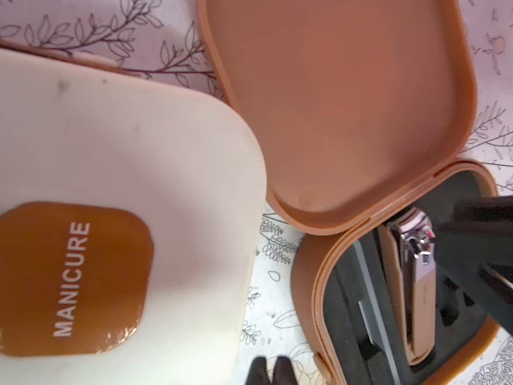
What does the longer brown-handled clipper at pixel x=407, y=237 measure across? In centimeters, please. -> 2.1
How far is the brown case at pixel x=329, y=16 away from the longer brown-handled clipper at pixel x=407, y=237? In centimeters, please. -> 9.0
